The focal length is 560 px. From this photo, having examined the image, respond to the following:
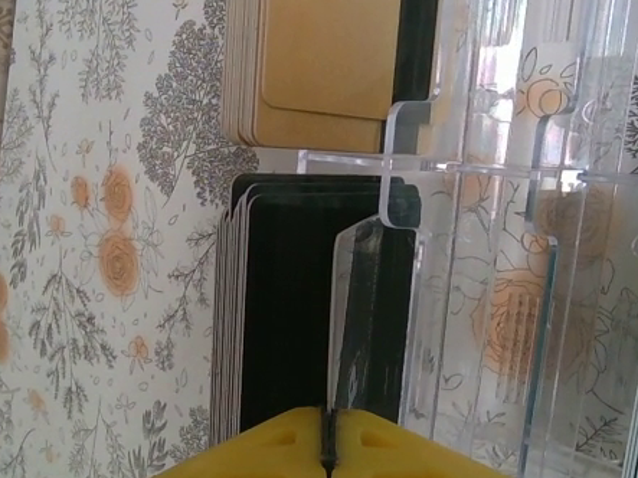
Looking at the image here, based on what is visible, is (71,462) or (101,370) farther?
(71,462)

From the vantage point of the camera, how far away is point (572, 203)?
18.6 cm

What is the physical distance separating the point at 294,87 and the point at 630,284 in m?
0.133

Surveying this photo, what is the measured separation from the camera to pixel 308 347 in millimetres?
121

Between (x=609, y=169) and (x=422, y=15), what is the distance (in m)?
0.093

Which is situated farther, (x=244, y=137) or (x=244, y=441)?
(x=244, y=137)

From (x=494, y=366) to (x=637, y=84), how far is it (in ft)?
0.350

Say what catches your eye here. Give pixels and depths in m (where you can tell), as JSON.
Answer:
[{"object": "clear tray", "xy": [500, 176]}, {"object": "black credit card", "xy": [349, 320], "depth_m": 0.126}]

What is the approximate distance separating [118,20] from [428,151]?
0.822 feet

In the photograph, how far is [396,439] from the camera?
0.079 m

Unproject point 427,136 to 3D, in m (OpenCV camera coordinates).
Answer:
(0.026, -0.024, 0.133)

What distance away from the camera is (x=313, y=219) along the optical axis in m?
0.116

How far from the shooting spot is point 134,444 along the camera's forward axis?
34.6 cm

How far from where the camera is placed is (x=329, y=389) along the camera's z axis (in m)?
0.126

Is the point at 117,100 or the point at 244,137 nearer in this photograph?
the point at 244,137

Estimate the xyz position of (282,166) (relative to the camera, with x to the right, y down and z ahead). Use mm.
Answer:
(-16, -33, 255)

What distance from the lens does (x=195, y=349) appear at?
0.304 m

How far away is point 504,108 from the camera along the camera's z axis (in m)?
0.196
